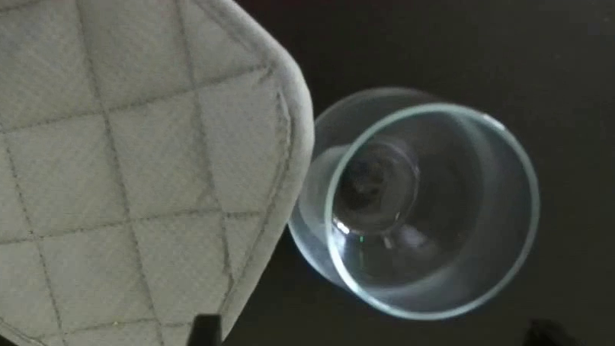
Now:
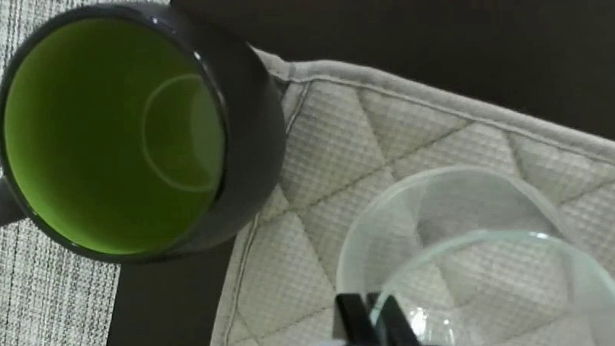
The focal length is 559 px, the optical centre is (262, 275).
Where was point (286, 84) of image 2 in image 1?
out of view
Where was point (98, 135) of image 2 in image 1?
out of view
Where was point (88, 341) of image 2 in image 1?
out of view
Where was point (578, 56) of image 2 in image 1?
out of view
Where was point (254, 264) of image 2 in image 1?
out of view
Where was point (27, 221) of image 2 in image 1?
out of view
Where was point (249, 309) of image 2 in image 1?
out of view
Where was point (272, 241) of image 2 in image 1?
out of view
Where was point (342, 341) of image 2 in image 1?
on the gripper
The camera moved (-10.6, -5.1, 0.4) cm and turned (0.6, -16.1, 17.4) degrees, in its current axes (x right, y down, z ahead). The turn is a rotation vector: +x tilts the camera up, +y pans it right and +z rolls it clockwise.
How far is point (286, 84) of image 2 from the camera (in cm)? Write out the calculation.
In image 1: out of view, so can't triangulate
Depth by eye ~ 27.6 cm
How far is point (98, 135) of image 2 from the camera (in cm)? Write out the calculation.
In image 1: out of view, so can't triangulate
Depth by eye ~ 25.8 cm
